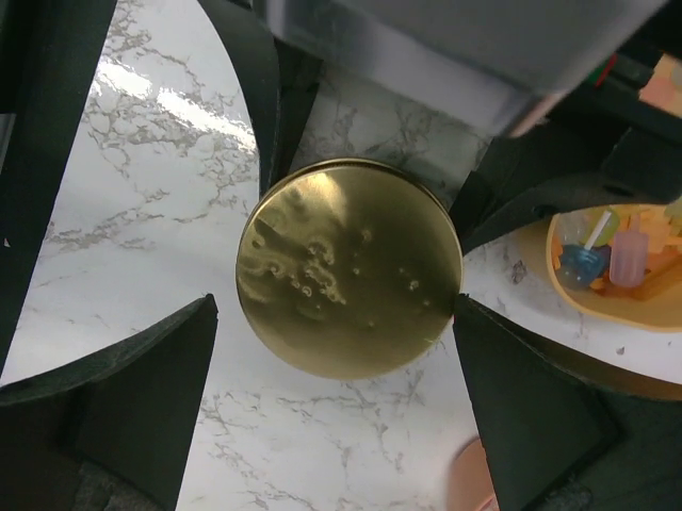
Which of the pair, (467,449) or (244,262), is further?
(467,449)

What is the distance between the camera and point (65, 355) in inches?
9.15

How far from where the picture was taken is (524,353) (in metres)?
0.096

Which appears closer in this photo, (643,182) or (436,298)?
(643,182)

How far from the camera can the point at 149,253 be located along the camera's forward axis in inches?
8.45

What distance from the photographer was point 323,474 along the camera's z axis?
0.859 feet

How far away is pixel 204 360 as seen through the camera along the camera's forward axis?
13.7 cm

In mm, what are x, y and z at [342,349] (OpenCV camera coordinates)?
(1, 35, 156)

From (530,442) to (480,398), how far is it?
32 millimetres

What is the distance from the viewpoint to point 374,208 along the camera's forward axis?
142 mm

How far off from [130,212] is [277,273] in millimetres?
106

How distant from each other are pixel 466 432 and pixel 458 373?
0.143ft

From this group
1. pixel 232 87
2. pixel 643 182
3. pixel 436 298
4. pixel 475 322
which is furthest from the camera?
pixel 232 87

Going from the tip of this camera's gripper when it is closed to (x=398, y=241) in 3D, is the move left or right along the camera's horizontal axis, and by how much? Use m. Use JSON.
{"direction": "right", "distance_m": 0.022}

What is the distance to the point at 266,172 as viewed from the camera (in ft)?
0.564

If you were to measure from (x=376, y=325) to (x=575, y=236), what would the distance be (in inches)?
4.39

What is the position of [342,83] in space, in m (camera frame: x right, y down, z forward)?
(0.002, -0.079, 0.191)

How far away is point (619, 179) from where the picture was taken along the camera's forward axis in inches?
3.85

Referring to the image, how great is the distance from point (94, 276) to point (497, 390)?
0.204 metres

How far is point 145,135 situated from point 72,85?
0.127 feet

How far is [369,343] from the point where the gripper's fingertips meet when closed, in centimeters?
1.9

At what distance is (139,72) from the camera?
18.8 cm

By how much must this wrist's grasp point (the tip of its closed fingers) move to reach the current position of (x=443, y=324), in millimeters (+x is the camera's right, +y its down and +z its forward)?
(41, 4, 5)

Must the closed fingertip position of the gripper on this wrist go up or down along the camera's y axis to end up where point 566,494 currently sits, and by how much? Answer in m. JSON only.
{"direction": "down", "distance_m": 0.024}

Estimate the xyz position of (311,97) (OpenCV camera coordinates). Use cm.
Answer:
(-1.2, -7.0, 18.2)

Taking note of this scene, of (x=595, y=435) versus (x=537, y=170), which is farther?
(x=537, y=170)

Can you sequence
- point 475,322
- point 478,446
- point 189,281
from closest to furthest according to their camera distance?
point 475,322 → point 189,281 → point 478,446
